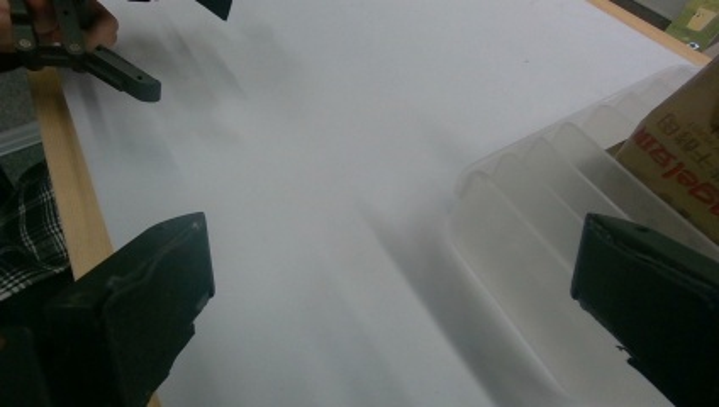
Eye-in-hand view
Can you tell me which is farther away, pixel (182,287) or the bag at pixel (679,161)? Between the bag at pixel (679,161) and pixel (182,287), the one that lies farther from the camera is the bag at pixel (679,161).
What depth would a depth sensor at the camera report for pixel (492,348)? Relative to the camera, pixel (492,348) sits at a depth of 20.9 cm.
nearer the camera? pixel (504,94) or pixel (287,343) Of pixel (287,343) and pixel (504,94), the one nearer the lens is pixel (287,343).
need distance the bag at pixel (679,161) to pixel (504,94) Measured in 3D, the distance from the bag at pixel (679,161) to pixel (504,94) is 16.6 cm.
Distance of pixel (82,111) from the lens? The z-distance from the camera to pixel (82,111) is 29.8 cm.
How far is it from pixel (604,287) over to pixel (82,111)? The distance of pixel (604,287) from pixel (82,111) is about 36.7 cm.
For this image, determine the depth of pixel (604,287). The depth of pixel (604,287) is 7.8 cm.
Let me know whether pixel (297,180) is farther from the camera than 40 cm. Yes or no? no
